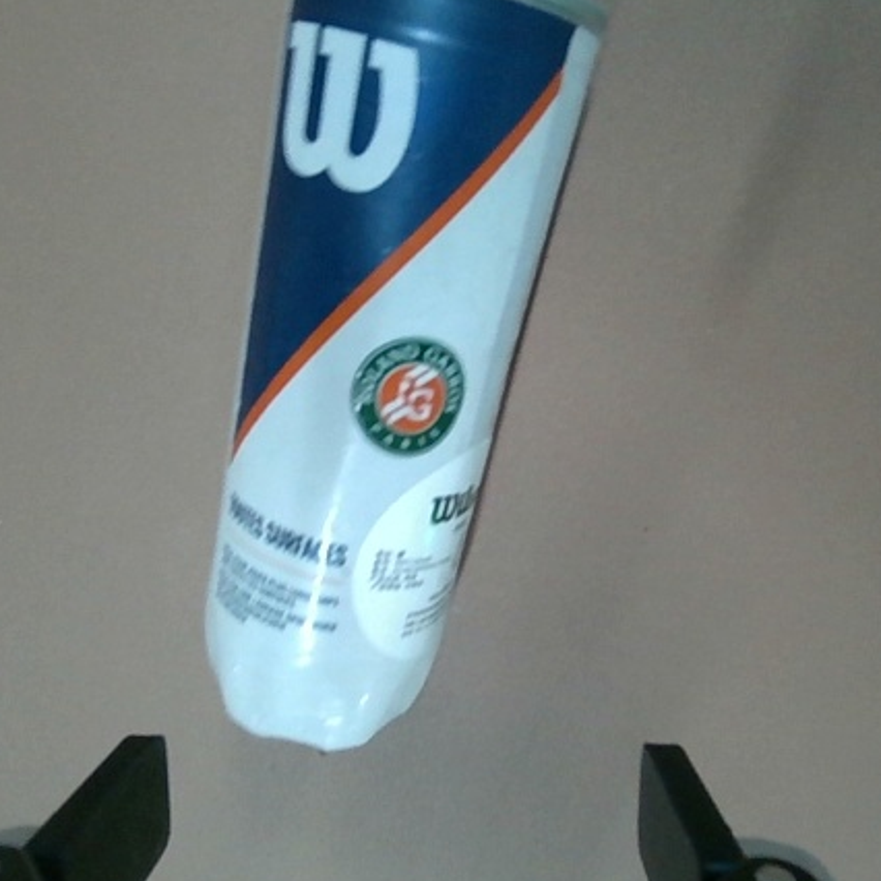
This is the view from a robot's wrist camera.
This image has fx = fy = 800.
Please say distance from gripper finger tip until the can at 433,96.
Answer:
Roughly 144 millimeters.
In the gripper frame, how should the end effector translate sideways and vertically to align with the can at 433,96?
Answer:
6 millimeters to the right, 143 millimeters up.
